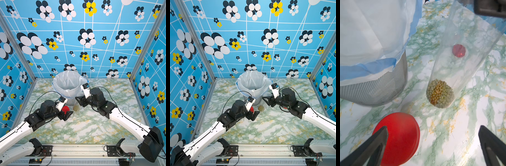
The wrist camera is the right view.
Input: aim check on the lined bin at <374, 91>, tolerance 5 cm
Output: No
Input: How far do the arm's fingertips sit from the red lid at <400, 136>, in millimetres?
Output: 70 mm
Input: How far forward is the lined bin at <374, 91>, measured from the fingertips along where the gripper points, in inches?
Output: 4.2 in
